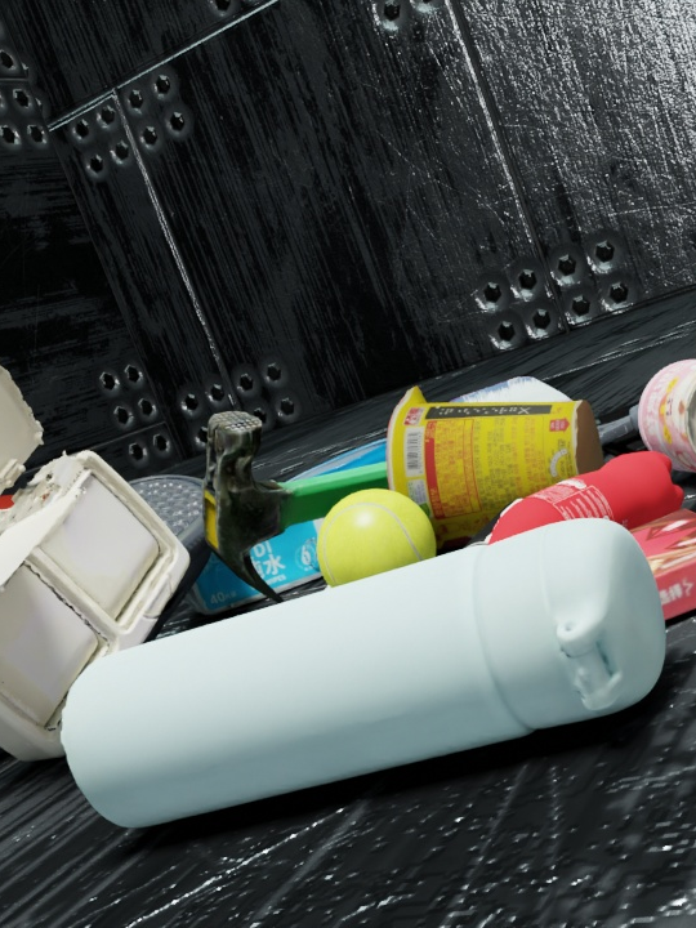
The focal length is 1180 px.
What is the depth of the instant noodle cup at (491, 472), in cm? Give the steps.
Edges: (386, 463), (602, 463)
Physical size parallel to the image plane ≈ 13.0 cm
Size in pixels = 602 - 386 = 216 px
Distance from the camera = focal length * physical size / size in pixels = 1180 * 13.0 / 216 = 71.0 cm
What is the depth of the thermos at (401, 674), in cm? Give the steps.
Edges: (66, 754), (660, 598)
Physical size parallel to the image plane ≈ 21.3 cm
Size in pixels = sqrt((660 - 66)^2 + (754 - 598)^2) = 614 px
Distance from the camera = focal length * physical size / size in pixels = 1180 * 21.3 / 614 = 40.9 cm
